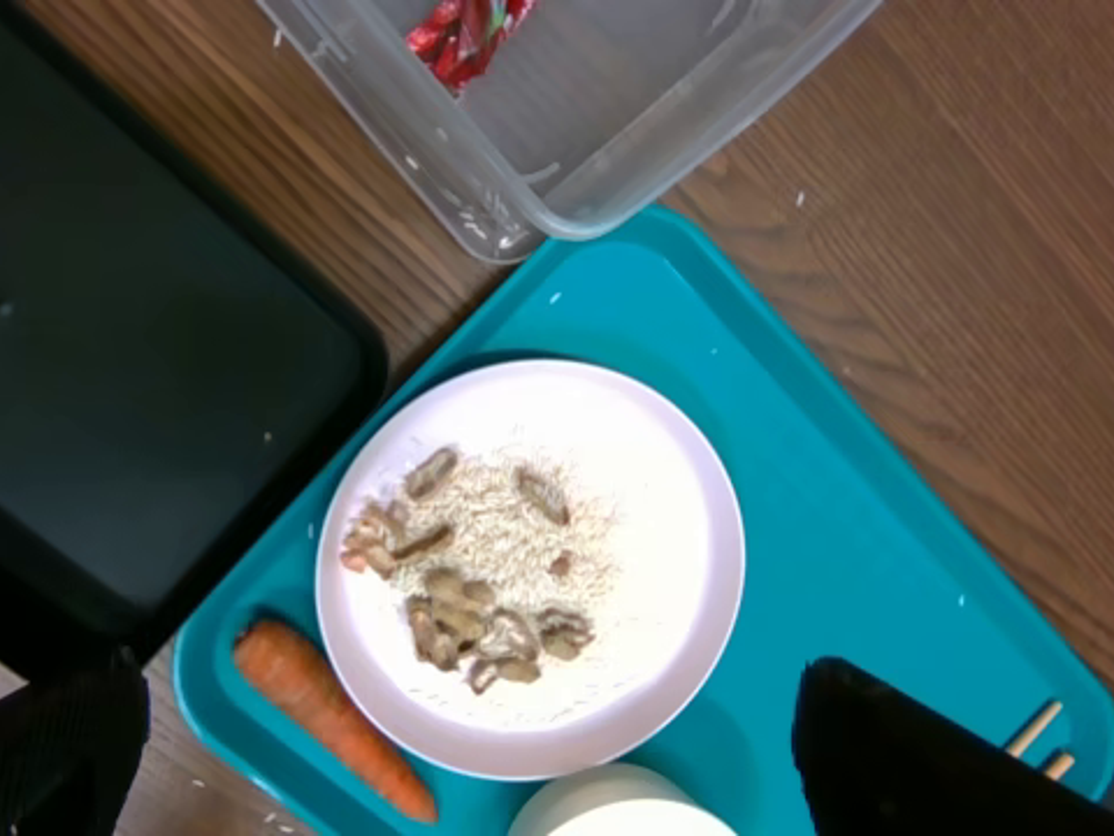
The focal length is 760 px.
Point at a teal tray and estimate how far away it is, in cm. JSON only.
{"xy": [876, 588], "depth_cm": 36.8}
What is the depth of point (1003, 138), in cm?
34.8
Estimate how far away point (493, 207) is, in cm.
31.4
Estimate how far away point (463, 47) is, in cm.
28.9
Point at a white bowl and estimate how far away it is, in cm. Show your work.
Pixel: (551, 405)
Endpoints: (319, 570), (741, 570)
Size in the image = 741 - 319 = 422 px
Real size ≈ 18.5 cm
Distance = focal length · real size / size in the image = 760 · 18.5 / 422 = 33.3 cm
